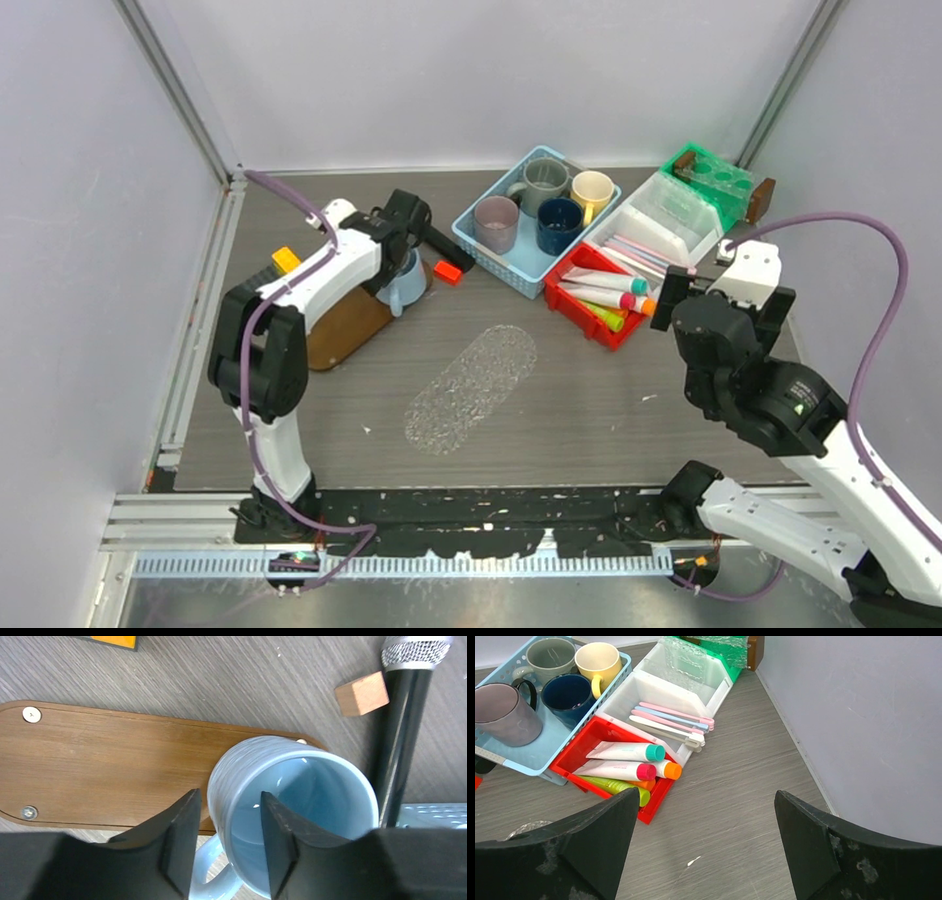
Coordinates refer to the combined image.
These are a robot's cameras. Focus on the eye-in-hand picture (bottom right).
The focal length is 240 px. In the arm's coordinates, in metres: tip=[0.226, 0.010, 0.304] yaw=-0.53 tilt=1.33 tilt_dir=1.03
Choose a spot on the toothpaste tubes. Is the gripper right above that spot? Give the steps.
Toothpaste tubes: at (621, 769)
Where the gripper would land: (698, 851)
Error right in the image: about -0.129 m
Error up in the image: about 0.113 m
Image right, in the arm's axes = (cos(yaw), sin(yaw)) = (cos(-0.53), sin(-0.53)) = (0.863, -0.506)
Image up, in the arm's axes = (-sin(yaw), cos(yaw)) = (0.506, 0.863)
Move = error right * image right + error up * image up = -0.129 * (0.863, -0.506) + 0.113 * (0.506, 0.863) = (-0.054, 0.163) m
Goal = tip + move = (0.226, 0.010) + (-0.054, 0.163) = (0.172, 0.173) m
Length of the move = sqrt((-0.054)^2 + 0.163^2) = 0.172 m
Lined up (within 0.02 m)? 0.172 >= 0.02, so no
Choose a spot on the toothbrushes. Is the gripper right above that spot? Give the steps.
Toothbrushes: at (672, 718)
Where the gripper would land: (698, 851)
Error right in the image: about -0.062 m
Error up in the image: about 0.251 m
Image right, in the arm's axes = (cos(yaw), sin(yaw)) = (cos(-0.53), sin(-0.53)) = (0.863, -0.506)
Image up, in the arm's axes = (-sin(yaw), cos(yaw)) = (0.506, 0.863)
Move = error right * image right + error up * image up = -0.062 * (0.863, -0.506) + 0.251 * (0.506, 0.863) = (0.074, 0.248) m
Goal = tip + move = (0.226, 0.010) + (0.074, 0.248) = (0.300, 0.258) m
Length of the move = sqrt(0.074^2 + 0.248^2) = 0.259 m
Lined up (within 0.02 m)? 0.259 >= 0.02, so no
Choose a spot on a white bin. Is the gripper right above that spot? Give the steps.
White bin: at (634, 696)
Where the gripper would land: (698, 851)
Error right in the image: about -0.143 m
Error up in the image: about 0.302 m
Image right, in the arm's axes = (cos(yaw), sin(yaw)) = (cos(-0.53), sin(-0.53)) = (0.863, -0.506)
Image up, in the arm's axes = (-sin(yaw), cos(yaw)) = (0.506, 0.863)
Move = error right * image right + error up * image up = -0.143 * (0.863, -0.506) + 0.302 * (0.506, 0.863) = (0.029, 0.333) m
Goal = tip + move = (0.226, 0.010) + (0.029, 0.333) = (0.255, 0.343) m
Length of the move = sqrt(0.029^2 + 0.333^2) = 0.334 m
Lined up (within 0.02 m)? 0.334 >= 0.02, so no
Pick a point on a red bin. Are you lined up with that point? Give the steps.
Red bin: at (577, 748)
Where the gripper would land: (698, 851)
Error right in the image: about -0.217 m
Error up in the image: about 0.157 m
Image right, in the arm's axes = (cos(yaw), sin(yaw)) = (cos(-0.53), sin(-0.53)) = (0.863, -0.506)
Image up, in the arm's axes = (-sin(yaw), cos(yaw)) = (0.506, 0.863)
Move = error right * image right + error up * image up = -0.217 * (0.863, -0.506) + 0.157 * (0.506, 0.863) = (-0.108, 0.245) m
Goal = tip + move = (0.226, 0.010) + (-0.108, 0.245) = (0.118, 0.255) m
Length of the move = sqrt((-0.108)^2 + 0.245^2) = 0.268 m
Lined up (within 0.02 m)? 0.268 >= 0.02, so no
